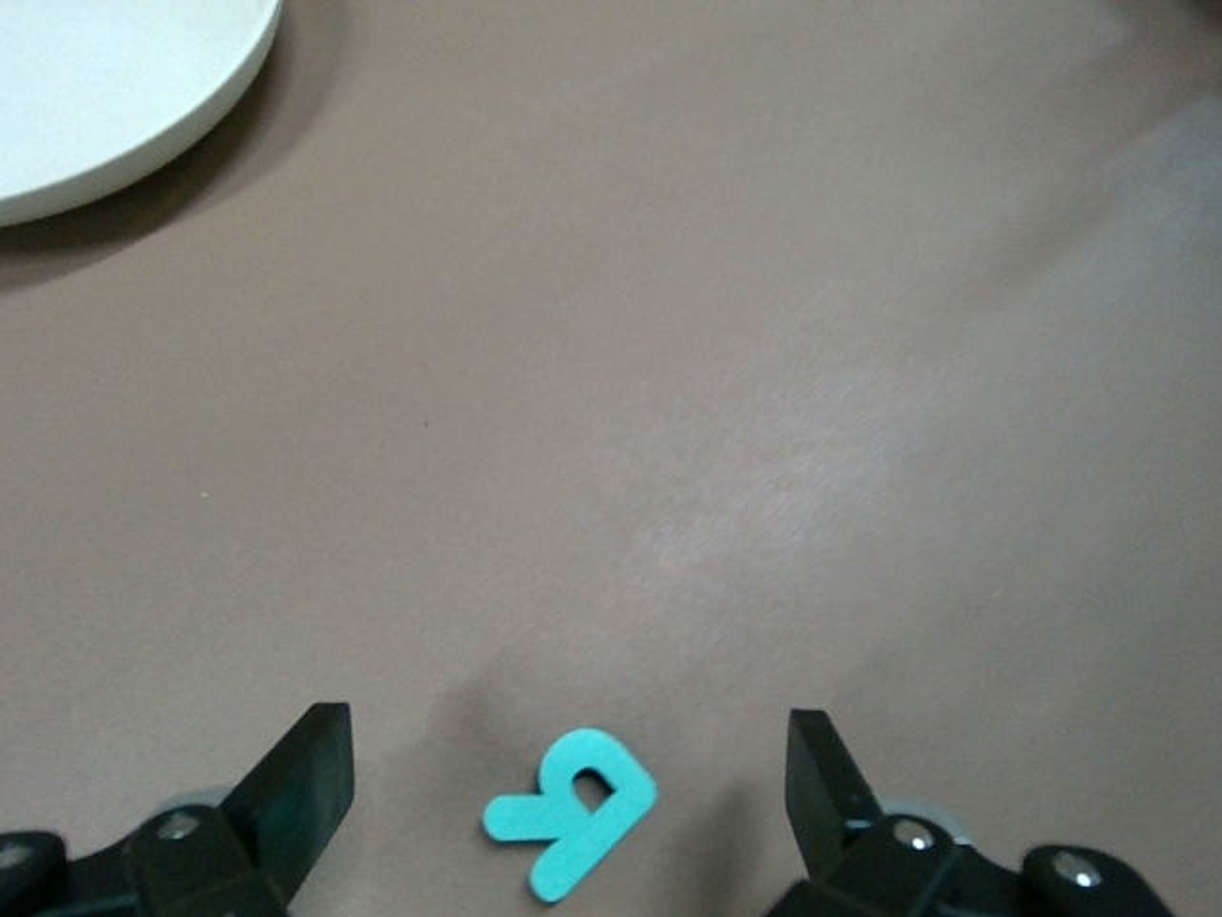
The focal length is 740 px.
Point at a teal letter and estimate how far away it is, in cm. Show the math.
Pixel: (573, 812)
Opposite edges: (539, 776), (608, 853)
Apparent size = √((608 − 539)² + (853 − 776)²) = 103 px
Real size ≈ 2.2 cm
Distance from the camera = focal length × real size ÷ apparent size = 740 × 2.2 ÷ 103 = 15.8 cm
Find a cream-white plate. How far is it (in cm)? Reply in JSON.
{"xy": [96, 75], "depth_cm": 24.8}
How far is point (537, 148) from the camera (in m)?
0.249
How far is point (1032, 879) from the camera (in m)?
0.096
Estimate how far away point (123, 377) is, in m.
0.207
